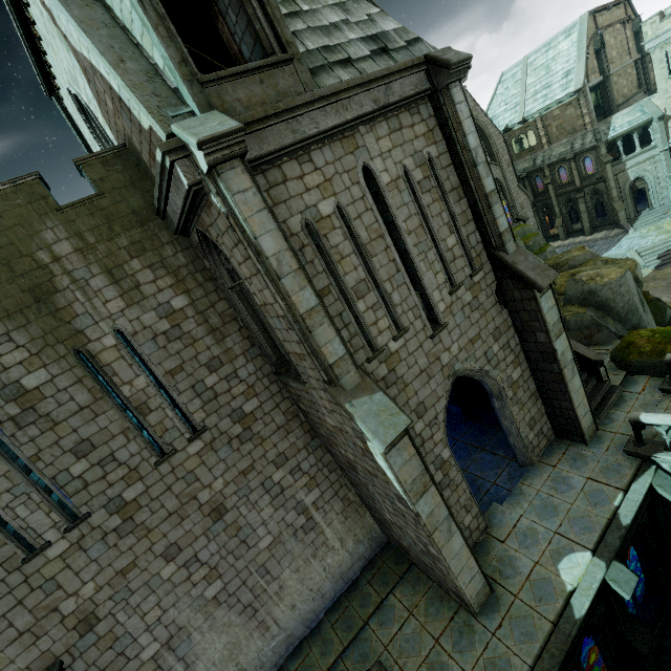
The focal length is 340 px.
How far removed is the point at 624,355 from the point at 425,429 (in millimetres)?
9916

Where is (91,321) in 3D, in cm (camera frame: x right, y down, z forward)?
(-599, -35, 825)

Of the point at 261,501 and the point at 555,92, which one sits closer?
the point at 261,501

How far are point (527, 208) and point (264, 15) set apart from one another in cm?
3839

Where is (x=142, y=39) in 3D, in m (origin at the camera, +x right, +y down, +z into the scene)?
(-3.55, -5.43, 6.16)

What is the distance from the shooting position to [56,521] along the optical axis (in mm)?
8008

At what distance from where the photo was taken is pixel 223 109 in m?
6.20

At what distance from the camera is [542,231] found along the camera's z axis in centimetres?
4188

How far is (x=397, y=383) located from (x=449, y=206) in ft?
17.0

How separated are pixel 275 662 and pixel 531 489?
9.50 m

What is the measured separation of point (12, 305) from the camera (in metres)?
7.54

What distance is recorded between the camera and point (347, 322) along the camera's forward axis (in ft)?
25.8

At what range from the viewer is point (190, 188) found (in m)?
6.06

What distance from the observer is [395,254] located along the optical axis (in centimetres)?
848

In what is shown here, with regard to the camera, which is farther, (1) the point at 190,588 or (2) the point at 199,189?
(1) the point at 190,588

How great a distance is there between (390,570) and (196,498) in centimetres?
662

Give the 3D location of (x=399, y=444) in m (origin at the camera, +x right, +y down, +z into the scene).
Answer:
(1.42, 2.38, 7.36)

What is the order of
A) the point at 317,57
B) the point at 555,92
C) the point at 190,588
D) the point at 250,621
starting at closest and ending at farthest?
the point at 317,57 < the point at 190,588 < the point at 250,621 < the point at 555,92

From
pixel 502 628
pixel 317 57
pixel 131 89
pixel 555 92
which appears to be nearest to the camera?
pixel 131 89

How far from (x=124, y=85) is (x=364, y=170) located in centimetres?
501

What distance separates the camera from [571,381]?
10812 mm

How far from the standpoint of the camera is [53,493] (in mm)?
8250

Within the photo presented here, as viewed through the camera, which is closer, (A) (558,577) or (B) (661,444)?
(A) (558,577)
